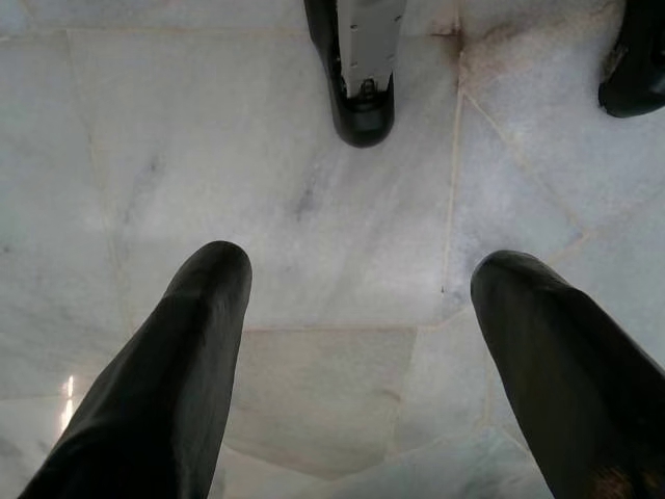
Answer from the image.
Tell me the distance between the camera and the floor located at <312, 186>.
a. 0.329m
b. 0.202m
c. 0.878m
d. 0.538m
Answer: d.
Tell me the distance between the camera and point <514, 207>.
a. 0.792m
b. 0.549m
Answer: b.
Tell me the distance between the camera and point <447, 60>.
a. 0.851m
b. 0.493m
Answer: b.
Tell me the distance between the camera and point <149, 189>.
a. 0.538m
b. 0.202m
c. 0.330m
Answer: a.
Tell me the distance between the camera and point <596, 58>.
a. 0.494m
b. 0.946m
c. 1.813m
Answer: a.
Tell me the distance between the camera and point <306, 381>.
a. 0.620m
b. 0.350m
c. 1.101m
Answer: a.
How far from point <306, 381> is the floor located at <312, 186>?
a. 0.453m
b. 0.286m
c. 0.181m
d. 0.719m
Answer: b.
What's farther from the viewpoint: point <470, 446> or point <418, 172>?
a. point <418, 172>
b. point <470, 446>
Answer: b.
